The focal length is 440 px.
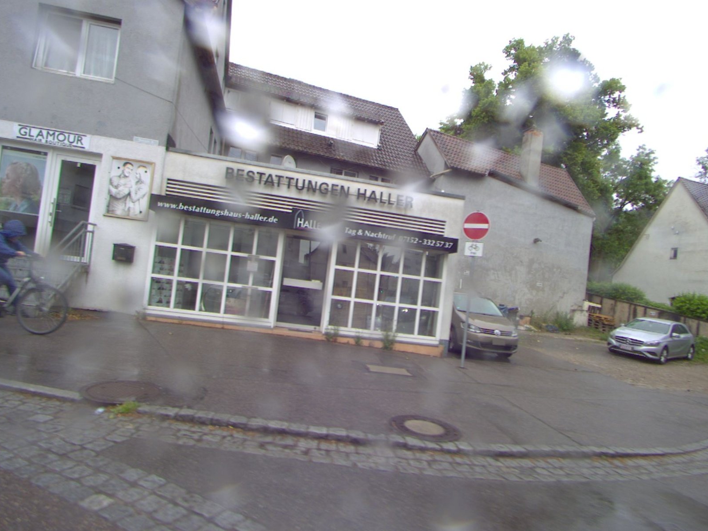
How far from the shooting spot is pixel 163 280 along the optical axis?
31.8 ft

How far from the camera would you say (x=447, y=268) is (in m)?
10.3

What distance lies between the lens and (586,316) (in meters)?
23.1

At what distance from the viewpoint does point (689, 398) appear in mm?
10339

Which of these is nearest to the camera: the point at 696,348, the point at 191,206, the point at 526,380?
the point at 526,380

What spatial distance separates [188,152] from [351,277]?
5.74 m

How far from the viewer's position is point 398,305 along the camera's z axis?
33.1 feet

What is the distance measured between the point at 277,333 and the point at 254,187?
3289mm

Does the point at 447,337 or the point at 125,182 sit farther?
the point at 447,337

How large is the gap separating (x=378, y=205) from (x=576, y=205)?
55.4 feet

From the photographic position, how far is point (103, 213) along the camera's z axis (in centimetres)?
967

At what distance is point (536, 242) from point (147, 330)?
19468mm

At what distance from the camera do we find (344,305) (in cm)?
1068

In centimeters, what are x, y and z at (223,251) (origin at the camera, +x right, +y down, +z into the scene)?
(-305, -32, 1031)

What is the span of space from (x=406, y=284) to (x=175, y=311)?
17.7ft

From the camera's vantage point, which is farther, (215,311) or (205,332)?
(215,311)

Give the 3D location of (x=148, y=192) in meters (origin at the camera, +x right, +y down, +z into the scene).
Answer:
(-4.51, -1.54, 9.76)

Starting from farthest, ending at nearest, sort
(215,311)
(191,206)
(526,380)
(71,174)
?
(71,174), (215,311), (191,206), (526,380)

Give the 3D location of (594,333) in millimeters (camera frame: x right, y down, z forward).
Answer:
(12429, 3385, 22200)

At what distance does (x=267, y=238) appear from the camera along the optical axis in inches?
401

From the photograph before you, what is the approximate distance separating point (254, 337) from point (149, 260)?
2785mm

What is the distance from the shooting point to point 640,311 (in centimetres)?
2182
